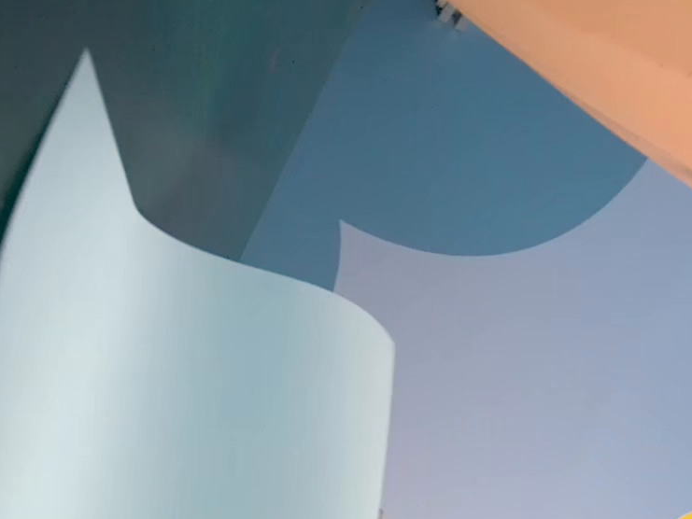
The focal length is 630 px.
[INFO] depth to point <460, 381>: 611 mm
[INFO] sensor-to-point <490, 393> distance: 615 mm
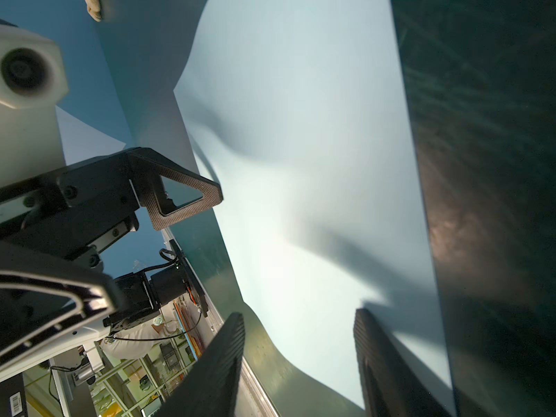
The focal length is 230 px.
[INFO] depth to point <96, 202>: 171 mm
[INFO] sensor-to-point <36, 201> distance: 145 mm
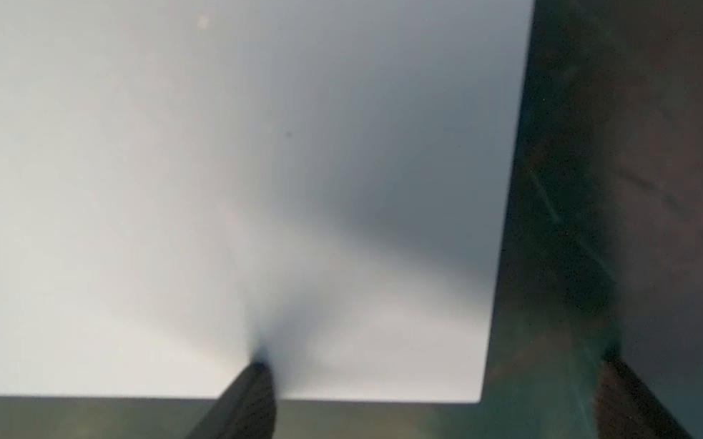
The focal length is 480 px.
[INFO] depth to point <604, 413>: 99 mm
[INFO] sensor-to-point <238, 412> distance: 98 mm
